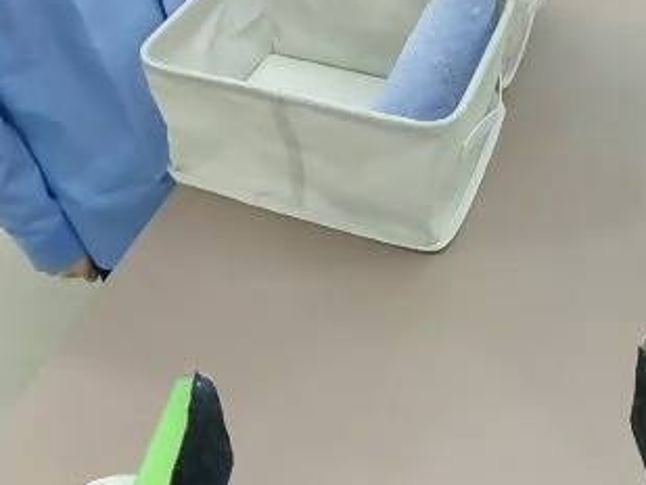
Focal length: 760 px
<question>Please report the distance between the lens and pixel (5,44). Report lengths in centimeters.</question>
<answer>68.2</answer>
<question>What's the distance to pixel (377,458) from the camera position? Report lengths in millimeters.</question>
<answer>516</answer>
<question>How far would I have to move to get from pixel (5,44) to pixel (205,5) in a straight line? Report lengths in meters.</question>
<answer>0.205</answer>
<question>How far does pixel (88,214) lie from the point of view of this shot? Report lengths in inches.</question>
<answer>33.7</answer>
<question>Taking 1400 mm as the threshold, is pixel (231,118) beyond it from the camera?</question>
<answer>No.</answer>
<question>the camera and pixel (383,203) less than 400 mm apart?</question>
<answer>No.</answer>
